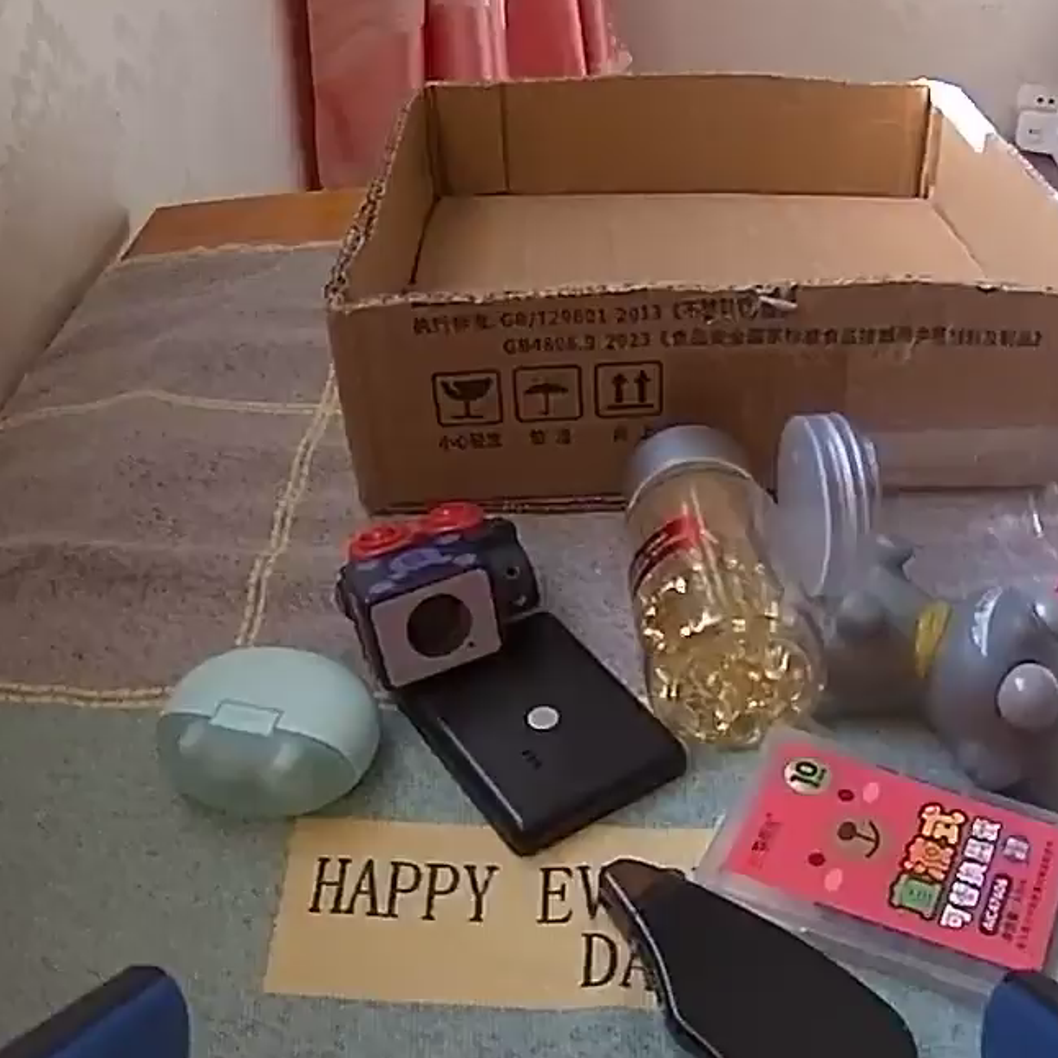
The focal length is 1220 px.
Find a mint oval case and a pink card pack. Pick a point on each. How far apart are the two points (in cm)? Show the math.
Mint oval case: pixel (267, 732), depth ≈ 29.7 cm
Pink card pack: pixel (906, 870), depth ≈ 27.7 cm
Gap in the image plane ≈ 15.7 cm
Depth gap = 29.7 - 27.7 = 2.0 cm
Straight-line distance = √(gap in the image plane² + depth gap²) = √(15.7² + 2.0²) = 15.8 cm
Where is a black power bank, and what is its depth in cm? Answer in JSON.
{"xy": [542, 746], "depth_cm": 31.0}
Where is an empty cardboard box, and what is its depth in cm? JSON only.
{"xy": [716, 293], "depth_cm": 33.9}
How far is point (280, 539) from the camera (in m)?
0.384
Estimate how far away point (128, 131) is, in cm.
58.5
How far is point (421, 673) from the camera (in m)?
0.320
